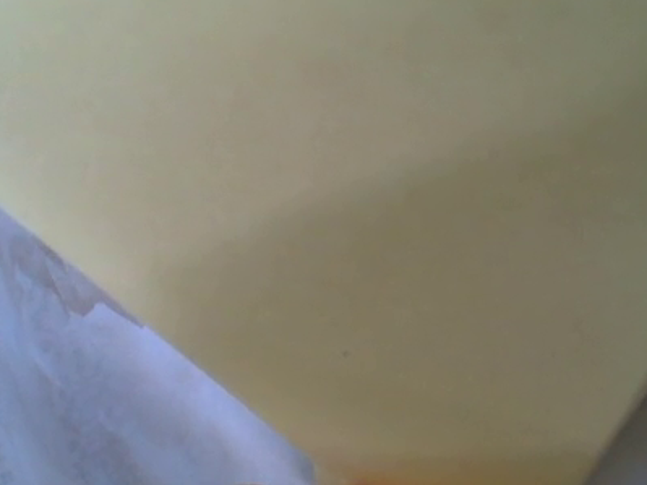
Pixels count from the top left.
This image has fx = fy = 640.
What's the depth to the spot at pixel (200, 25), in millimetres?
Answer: I'd say 87 millimetres.
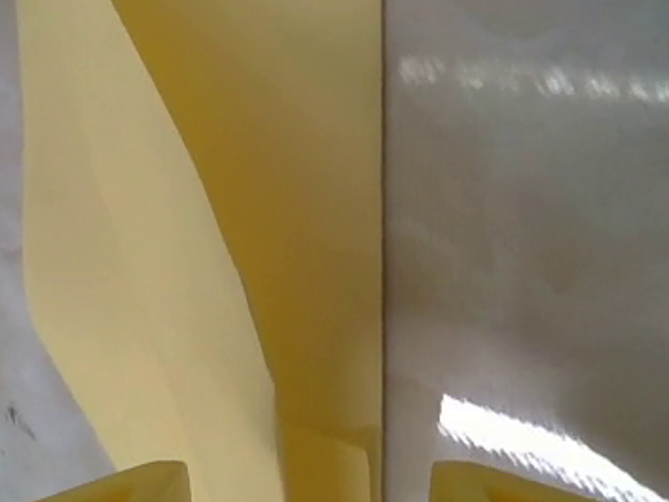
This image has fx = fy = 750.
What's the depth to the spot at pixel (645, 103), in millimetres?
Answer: I'd say 92 millimetres.
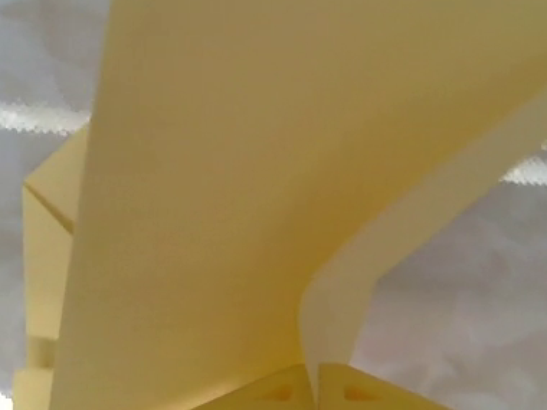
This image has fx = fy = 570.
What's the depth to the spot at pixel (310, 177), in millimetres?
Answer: I'd say 121 millimetres.
